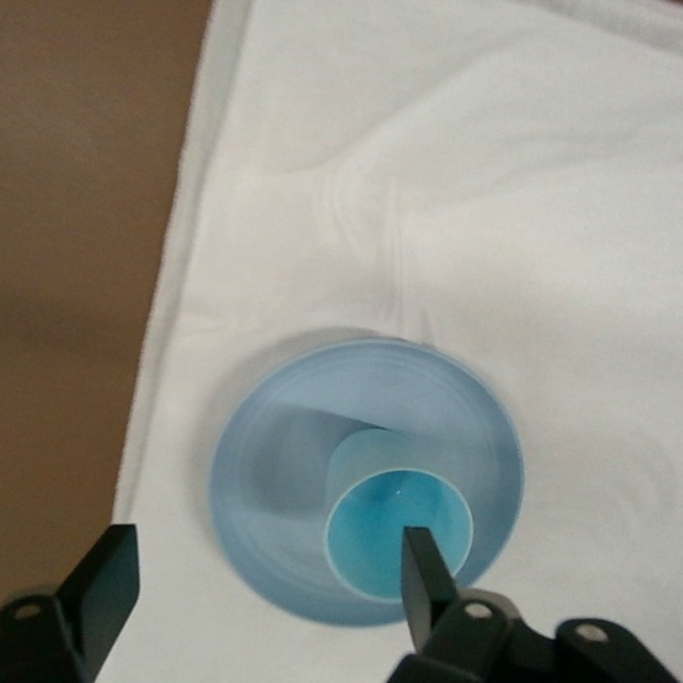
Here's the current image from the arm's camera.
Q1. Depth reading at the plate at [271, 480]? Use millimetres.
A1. 363mm

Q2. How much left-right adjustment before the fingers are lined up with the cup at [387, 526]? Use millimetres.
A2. 62mm to the right

